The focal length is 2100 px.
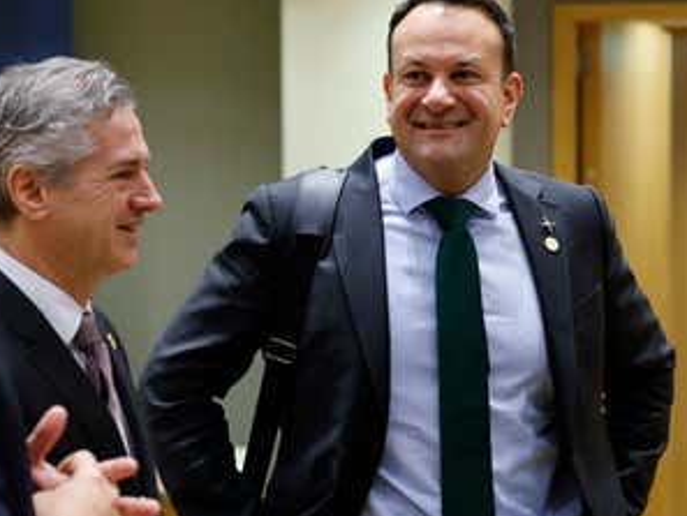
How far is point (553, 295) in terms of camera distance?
3291mm

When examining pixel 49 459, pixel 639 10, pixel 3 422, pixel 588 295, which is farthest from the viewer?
pixel 639 10

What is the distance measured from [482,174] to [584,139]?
4.94 meters

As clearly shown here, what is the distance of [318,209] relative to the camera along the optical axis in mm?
3309

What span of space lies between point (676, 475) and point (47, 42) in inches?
133

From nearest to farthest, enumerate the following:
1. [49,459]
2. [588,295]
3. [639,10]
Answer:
[49,459]
[588,295]
[639,10]

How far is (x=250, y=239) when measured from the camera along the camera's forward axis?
10.9ft

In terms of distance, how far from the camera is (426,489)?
10.5 feet

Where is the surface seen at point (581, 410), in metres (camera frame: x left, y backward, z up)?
(-0.37, -3.27, -0.24)

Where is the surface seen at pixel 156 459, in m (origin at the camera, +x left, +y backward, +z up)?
(0.30, -3.34, -0.32)

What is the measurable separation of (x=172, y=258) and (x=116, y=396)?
5425 millimetres

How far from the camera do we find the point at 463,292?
3.24 metres

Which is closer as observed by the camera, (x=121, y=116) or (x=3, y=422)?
(x=3, y=422)

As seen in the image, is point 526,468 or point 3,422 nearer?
point 3,422

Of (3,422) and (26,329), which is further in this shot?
(26,329)

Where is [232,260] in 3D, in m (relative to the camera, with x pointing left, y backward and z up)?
(0.17, -3.32, 0.00)

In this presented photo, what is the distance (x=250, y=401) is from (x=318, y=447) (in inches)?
205

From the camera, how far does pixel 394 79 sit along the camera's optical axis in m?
3.34

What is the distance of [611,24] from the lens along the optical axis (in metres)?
8.49

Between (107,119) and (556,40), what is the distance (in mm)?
5280

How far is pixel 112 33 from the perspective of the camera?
842 cm

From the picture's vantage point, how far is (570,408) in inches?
127

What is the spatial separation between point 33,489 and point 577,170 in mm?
6164
